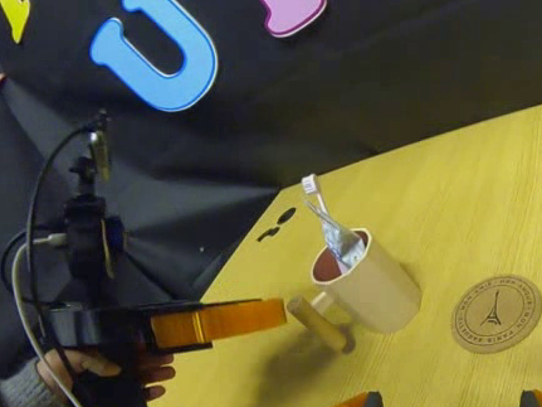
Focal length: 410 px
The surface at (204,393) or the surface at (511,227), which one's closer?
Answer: surface at (511,227)
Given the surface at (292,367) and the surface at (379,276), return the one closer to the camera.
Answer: surface at (379,276)
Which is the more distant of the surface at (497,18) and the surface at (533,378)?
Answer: surface at (497,18)
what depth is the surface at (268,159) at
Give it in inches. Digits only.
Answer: 36.1
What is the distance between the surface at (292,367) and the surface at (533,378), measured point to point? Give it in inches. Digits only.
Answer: 11.8
